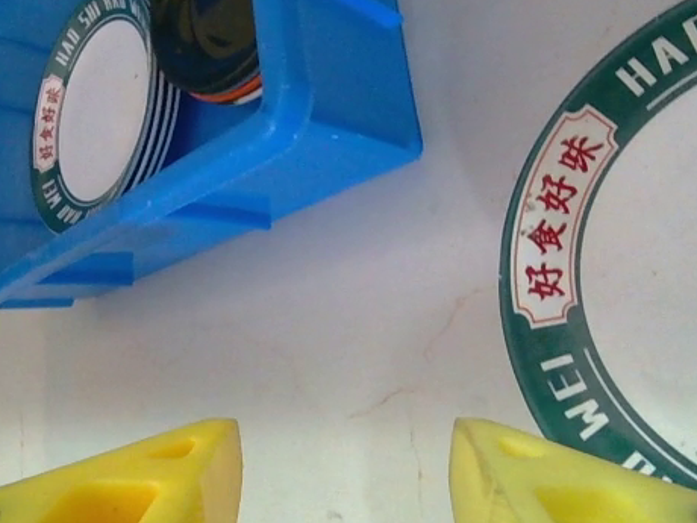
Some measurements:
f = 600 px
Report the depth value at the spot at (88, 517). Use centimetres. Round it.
That's 7 cm.
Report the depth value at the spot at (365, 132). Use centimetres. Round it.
That's 23 cm.
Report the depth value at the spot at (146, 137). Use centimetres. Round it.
That's 36 cm.
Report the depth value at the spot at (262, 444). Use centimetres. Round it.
That's 33 cm.
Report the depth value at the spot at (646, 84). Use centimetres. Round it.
That's 19 cm.
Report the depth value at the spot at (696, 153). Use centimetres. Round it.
That's 19 cm.
